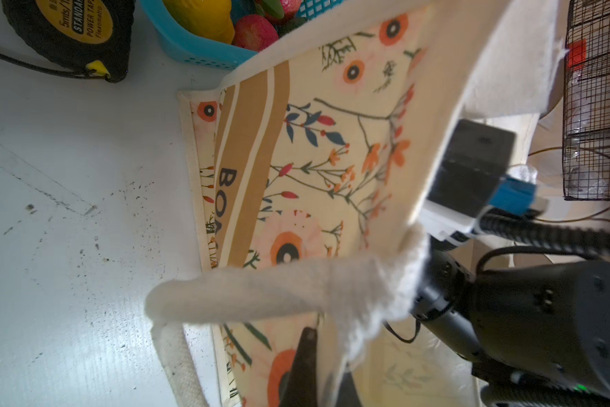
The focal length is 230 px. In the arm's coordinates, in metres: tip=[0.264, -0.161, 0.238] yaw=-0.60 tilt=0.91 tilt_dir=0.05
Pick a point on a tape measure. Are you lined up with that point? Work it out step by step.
Tape measure: pixel (79, 32)
Going straight down, the gripper lands at: (292, 329)
Gap right in the image ≈ -0.070 m
Gap up in the image ≈ 0.179 m
Image right, in the arm's axes = (cos(yaw), sin(yaw)) = (cos(-0.60), sin(-0.60)) = (0.825, -0.565)
Image up, in the arm's axes = (-sin(yaw), cos(yaw)) = (0.565, 0.825)
Move = gap right * image right + gap up * image up = -0.070 * (0.825, -0.565) + 0.179 * (0.565, 0.825) = (0.043, 0.187) m
Target = tip + move = (0.264, -0.161) + (0.043, 0.187) = (0.307, 0.026) m
Length of the move = sqrt(0.043^2 + 0.187^2) = 0.192 m
Lined up (within 0.02 m)? 0.192 >= 0.02, so no
